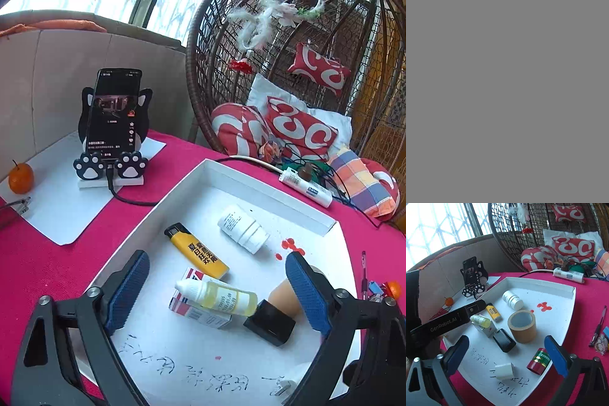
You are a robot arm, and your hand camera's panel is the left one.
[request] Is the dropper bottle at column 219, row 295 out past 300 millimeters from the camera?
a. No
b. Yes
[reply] a
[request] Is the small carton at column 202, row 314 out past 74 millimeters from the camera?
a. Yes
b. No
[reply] a
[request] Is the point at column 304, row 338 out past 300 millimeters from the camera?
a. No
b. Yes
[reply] a
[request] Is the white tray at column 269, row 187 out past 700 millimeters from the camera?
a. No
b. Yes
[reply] a
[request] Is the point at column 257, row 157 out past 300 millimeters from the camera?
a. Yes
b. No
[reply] a
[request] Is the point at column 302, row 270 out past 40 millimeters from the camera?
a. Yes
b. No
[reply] a
